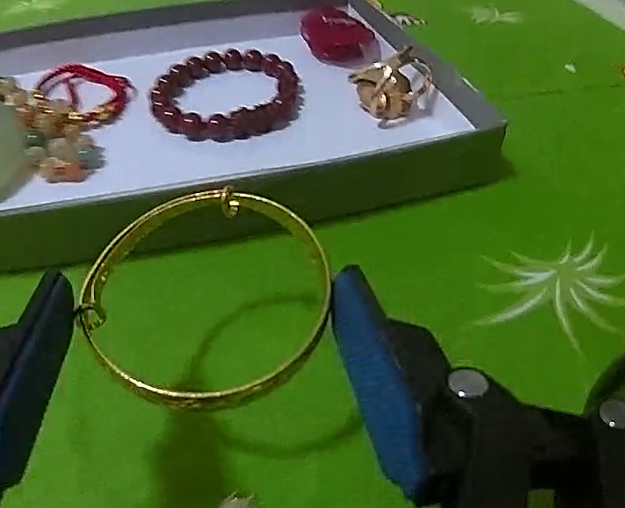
the spot at x=274, y=174 depth value ... 18.5 centimeters.
lens-to-spot at x=237, y=96 distance ... 27.1 centimeters.
more remote of the spot at x=48, y=454 and the spot at x=430, y=74 ... The spot at x=430, y=74.
the red pendant seen at x=337, y=31 to the spot at x=589, y=96 dist ... 17.0 centimeters.
the red pendant seen at x=337, y=31 z-depth ... 29.3 centimeters.
